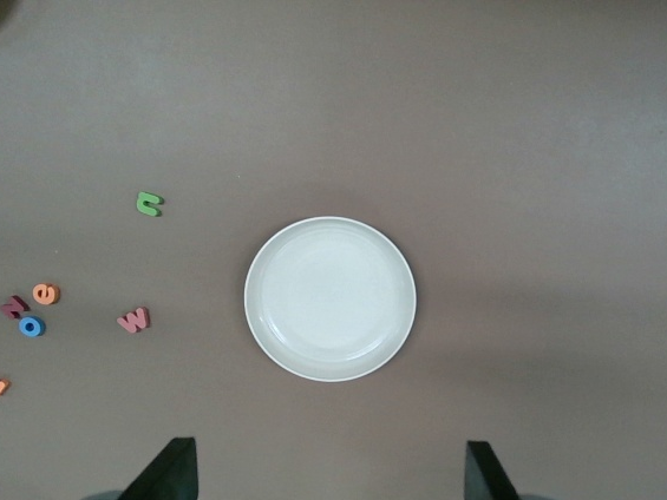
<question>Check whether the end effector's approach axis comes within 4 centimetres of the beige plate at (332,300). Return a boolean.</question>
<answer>True</answer>
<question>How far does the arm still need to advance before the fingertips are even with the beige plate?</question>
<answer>Around 38.5 centimetres</answer>
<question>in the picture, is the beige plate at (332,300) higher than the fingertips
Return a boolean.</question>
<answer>True</answer>
